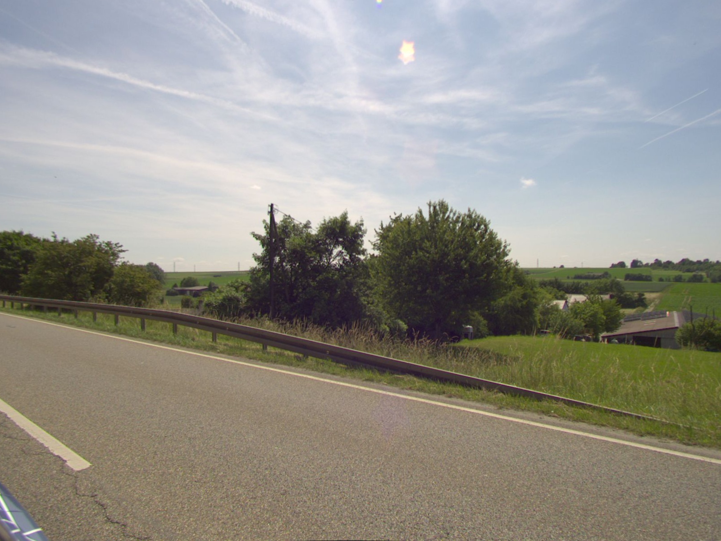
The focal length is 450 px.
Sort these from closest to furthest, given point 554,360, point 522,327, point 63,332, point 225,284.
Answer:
1. point 63,332
2. point 554,360
3. point 225,284
4. point 522,327

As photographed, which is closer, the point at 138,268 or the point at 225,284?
the point at 138,268

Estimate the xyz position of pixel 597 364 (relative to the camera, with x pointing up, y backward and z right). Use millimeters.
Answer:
(-4294, -21289, 11125)

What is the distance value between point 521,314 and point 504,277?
50.7 meters

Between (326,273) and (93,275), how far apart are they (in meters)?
15.0

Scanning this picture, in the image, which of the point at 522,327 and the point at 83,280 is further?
the point at 522,327

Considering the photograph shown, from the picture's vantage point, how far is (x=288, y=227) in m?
36.6

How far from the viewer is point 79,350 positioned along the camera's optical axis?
9.60 m

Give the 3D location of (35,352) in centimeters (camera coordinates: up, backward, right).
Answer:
(-168, -941, -687)

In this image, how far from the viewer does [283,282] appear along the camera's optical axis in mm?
37047

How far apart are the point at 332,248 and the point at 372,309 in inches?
223

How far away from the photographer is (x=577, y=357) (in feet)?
79.4

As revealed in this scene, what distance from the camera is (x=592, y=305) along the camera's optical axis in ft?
242

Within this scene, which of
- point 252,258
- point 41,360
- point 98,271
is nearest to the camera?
point 41,360

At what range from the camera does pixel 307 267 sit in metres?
32.3

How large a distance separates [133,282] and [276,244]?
13503 millimetres

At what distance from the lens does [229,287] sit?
3422 cm

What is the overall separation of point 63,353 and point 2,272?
66495 millimetres

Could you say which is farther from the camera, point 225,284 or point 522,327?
point 522,327

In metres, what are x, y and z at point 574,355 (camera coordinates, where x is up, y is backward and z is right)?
(-4.53, -24.85, 11.74)

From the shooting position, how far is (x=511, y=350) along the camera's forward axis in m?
27.4

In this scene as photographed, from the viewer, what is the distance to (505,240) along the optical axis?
25623mm

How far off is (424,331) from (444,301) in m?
27.3
